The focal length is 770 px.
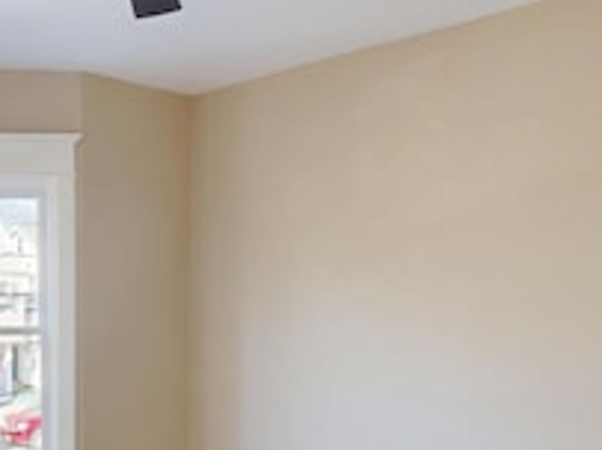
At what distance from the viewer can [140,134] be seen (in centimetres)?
385

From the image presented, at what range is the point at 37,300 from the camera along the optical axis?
3475mm

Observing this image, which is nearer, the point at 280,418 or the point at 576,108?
the point at 576,108

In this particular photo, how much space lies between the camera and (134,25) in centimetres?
303

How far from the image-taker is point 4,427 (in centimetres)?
338

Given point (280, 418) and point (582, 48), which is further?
point (280, 418)

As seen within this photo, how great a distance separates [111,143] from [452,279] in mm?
1689

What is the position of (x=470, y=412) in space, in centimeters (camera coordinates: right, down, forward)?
(62, 74, 311)

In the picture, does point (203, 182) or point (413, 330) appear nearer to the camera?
point (413, 330)

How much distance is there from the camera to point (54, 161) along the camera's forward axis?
11.3 feet

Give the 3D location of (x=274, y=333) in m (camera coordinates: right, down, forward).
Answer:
(-0.15, 0.53, 3.74)

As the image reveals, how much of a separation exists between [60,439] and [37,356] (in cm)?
42

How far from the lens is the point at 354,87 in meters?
3.54

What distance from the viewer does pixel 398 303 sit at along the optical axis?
11.0ft

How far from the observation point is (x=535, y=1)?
121 inches

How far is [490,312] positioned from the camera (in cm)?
311

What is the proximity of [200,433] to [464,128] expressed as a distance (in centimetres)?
199

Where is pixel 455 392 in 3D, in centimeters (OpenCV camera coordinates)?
(57, 67, 316)

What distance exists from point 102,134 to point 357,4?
135cm

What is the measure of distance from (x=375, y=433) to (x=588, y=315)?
3.25 ft

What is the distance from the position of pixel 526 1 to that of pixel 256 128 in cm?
132
